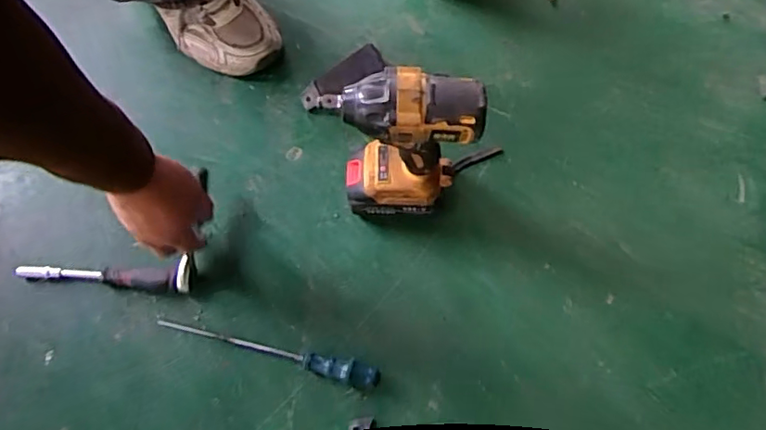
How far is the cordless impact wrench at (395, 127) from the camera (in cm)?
60.0
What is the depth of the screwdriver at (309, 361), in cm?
64.3
